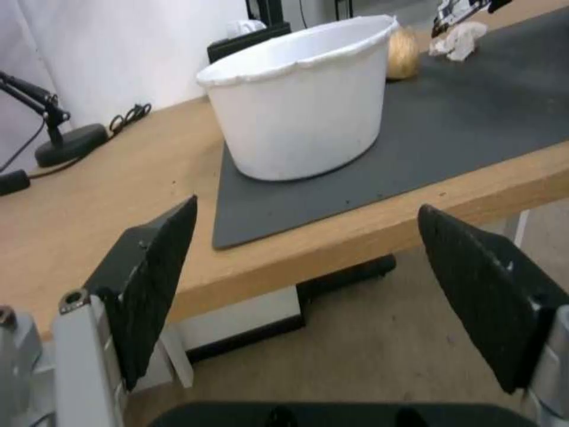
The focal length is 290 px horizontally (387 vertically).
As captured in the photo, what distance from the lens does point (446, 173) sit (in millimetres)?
254

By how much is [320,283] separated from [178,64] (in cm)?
88.6

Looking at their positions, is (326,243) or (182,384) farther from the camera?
(182,384)

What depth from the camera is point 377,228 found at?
8.93 inches

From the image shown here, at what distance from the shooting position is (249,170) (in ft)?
1.042

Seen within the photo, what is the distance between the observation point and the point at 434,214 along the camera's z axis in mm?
111

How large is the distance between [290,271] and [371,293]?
108.8cm

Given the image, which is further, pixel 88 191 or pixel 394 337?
pixel 394 337

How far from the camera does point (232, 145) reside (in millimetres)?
317

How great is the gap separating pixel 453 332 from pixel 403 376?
9.37 inches

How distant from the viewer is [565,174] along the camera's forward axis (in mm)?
228

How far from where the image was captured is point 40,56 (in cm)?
69.4

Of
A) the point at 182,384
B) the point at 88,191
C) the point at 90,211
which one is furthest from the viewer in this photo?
the point at 182,384

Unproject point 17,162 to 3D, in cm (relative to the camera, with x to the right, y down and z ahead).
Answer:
(-71.7, -10.6, 76.3)

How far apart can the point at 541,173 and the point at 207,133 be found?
0.459 m

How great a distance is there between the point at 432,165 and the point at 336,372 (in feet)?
2.882

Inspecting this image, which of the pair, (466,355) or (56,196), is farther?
(466,355)

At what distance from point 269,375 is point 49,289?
35.75 inches

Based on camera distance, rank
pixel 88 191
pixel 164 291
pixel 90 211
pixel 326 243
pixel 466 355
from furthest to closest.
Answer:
pixel 466 355
pixel 88 191
pixel 90 211
pixel 326 243
pixel 164 291

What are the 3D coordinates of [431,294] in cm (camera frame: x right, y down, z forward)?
(60.4, 24.4, 116.5)

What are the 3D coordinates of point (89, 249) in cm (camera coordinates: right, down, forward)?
(-20.8, 2.8, 30.4)

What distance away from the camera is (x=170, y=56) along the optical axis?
2.499ft

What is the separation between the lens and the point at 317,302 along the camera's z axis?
4.142 ft
